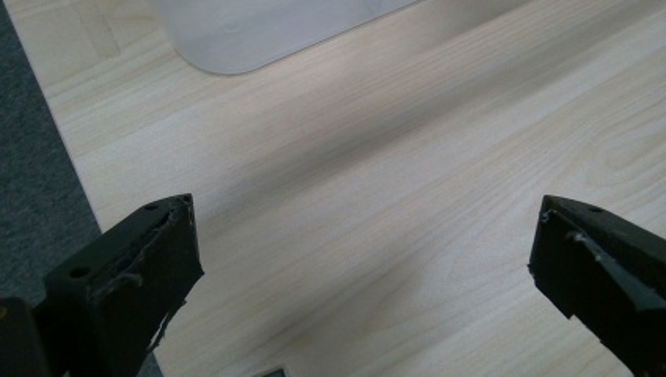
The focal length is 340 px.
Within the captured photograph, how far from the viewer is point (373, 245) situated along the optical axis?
14.2 cm

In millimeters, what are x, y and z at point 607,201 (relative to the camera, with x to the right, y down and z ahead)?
(125, 6, 155)

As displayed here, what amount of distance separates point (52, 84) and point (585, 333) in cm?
25.3

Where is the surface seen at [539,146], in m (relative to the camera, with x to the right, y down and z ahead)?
(0.097, -0.020, 0.159)

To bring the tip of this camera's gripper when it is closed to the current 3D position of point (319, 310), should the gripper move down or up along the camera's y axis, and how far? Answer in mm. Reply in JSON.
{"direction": "down", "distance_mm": 40}

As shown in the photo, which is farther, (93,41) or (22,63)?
(22,63)

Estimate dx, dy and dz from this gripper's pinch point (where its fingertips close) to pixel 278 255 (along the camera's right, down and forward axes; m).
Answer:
(-0.032, 0.020, 0.025)

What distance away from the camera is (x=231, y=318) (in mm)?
131

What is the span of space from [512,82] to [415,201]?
0.081 metres

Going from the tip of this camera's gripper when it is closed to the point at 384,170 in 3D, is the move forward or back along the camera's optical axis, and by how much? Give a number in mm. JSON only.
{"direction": "forward", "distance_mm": 37}

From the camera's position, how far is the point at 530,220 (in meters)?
0.150

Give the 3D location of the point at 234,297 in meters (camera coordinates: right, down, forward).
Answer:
(-0.039, 0.043, 0.133)

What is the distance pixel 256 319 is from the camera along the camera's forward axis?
13.2cm

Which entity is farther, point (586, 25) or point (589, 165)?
point (586, 25)

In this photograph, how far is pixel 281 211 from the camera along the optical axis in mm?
143

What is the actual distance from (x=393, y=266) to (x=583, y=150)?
10.8cm

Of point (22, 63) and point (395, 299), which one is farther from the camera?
point (22, 63)

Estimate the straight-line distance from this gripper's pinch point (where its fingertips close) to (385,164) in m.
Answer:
0.044

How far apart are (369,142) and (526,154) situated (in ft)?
0.242

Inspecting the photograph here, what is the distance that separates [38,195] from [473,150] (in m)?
0.900

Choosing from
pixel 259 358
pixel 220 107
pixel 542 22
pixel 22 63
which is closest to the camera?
pixel 259 358

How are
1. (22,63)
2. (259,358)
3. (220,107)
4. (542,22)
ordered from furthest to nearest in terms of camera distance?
(22,63)
(542,22)
(220,107)
(259,358)

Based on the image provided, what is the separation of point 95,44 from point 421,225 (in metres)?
0.170

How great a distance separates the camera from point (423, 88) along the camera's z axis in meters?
0.162

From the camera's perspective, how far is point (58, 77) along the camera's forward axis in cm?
15.2

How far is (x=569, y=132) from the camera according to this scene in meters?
0.162

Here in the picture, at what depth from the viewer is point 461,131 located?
15.8 cm
